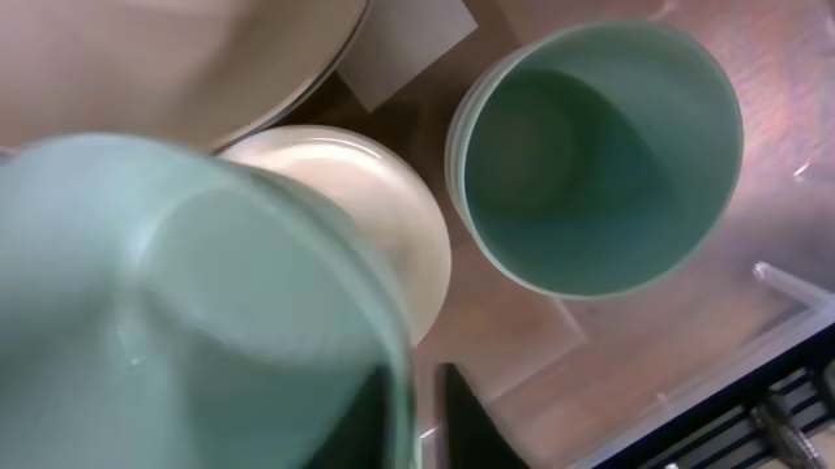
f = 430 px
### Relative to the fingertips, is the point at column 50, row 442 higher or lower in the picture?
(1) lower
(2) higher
(1)

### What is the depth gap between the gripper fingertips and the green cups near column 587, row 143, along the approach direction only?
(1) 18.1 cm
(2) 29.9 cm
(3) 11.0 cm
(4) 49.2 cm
(3)

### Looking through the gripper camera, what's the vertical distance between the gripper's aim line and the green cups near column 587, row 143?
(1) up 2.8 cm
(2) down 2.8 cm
(1)

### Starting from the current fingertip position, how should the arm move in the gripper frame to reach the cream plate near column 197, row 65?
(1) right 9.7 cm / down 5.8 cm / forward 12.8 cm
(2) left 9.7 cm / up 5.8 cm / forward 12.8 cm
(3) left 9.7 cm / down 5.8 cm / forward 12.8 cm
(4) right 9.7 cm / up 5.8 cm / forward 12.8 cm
(2)

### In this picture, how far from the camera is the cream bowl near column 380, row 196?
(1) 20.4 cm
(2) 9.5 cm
(1)

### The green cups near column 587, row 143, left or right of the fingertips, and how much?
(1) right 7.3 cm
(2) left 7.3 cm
(1)

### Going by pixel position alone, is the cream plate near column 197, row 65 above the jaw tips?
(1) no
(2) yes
(2)

